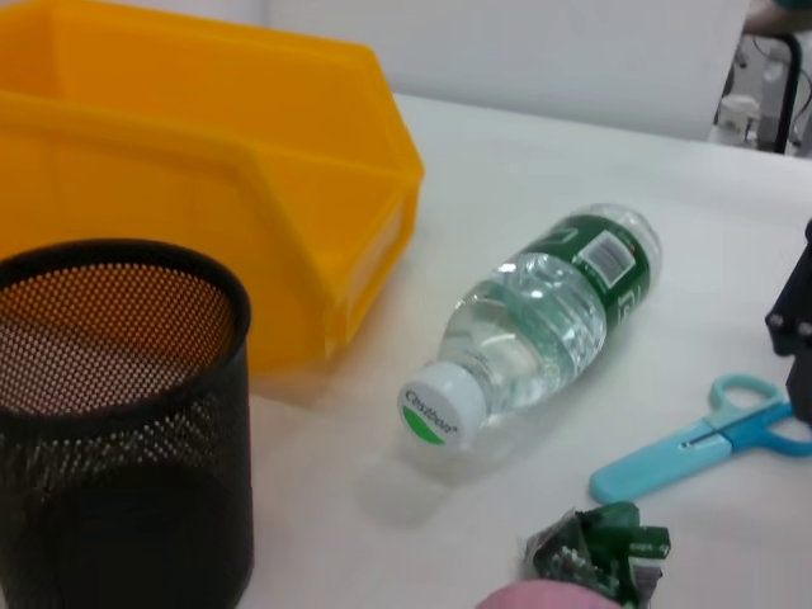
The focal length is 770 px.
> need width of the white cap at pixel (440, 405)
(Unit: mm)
32 millimetres
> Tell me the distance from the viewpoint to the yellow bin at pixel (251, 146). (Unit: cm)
28.0 centimetres
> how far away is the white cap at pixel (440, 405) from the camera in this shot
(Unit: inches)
11.3 inches
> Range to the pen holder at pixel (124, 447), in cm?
19.0 centimetres
